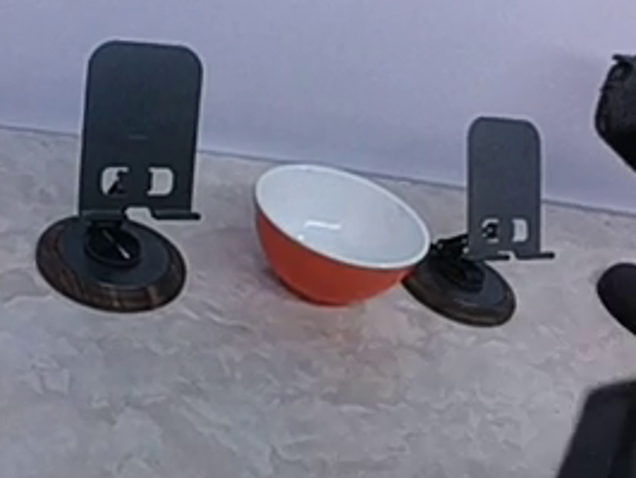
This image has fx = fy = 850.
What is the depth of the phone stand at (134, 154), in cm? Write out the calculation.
Physical size ≈ 15.3 cm
Edges: (100, 309), (159, 46)
Size in pixels = sqrt((159 - 100)^2 + (309 - 46)^2) = 270 px
Depth = focal length * physical size / size in pixels = 850 * 15.3 / 270 = 48.2 cm
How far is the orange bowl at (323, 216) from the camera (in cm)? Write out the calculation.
Physical size ≈ 10.9 cm
Edges: (257, 199), (405, 273)
Size in pixels = sqrt((405 - 257)^2 + (273 - 199)^2) = 165 px
Depth = focal length * physical size / size in pixels = 850 * 10.9 / 165 = 56.2 cm
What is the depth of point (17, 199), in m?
0.54
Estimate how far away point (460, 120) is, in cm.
76.4
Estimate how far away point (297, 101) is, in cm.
70.5
